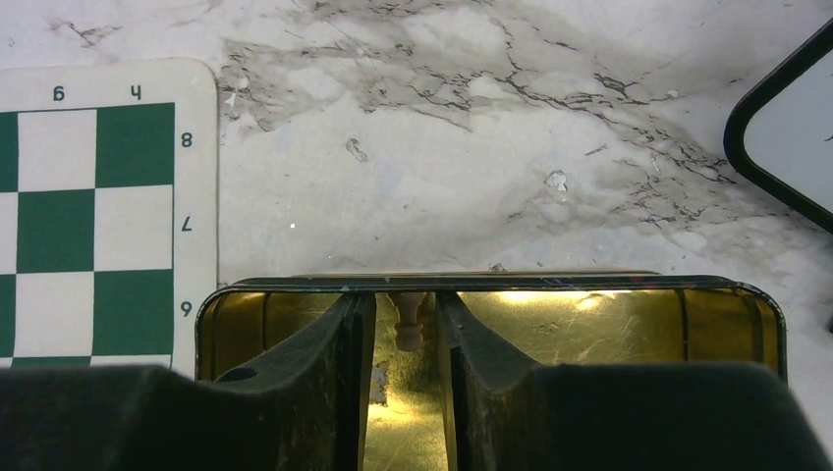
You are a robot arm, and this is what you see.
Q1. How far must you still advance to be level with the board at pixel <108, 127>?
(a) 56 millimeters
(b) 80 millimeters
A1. b

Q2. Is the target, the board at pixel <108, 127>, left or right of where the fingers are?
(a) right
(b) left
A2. b

